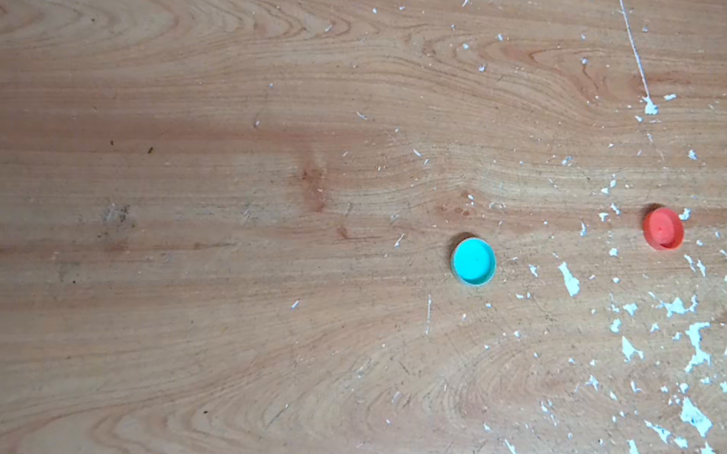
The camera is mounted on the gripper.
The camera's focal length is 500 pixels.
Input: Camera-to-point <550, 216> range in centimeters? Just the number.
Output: 30.6
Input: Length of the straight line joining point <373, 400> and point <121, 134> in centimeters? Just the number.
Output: 19.2
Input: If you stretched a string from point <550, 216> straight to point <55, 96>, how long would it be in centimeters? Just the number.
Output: 29.0
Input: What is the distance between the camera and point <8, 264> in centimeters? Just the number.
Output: 27.1
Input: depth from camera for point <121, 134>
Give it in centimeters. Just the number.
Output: 28.9
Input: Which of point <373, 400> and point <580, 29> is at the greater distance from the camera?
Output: point <580, 29>
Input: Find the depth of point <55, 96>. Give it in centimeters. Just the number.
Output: 28.9
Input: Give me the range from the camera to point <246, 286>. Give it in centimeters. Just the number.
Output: 27.9
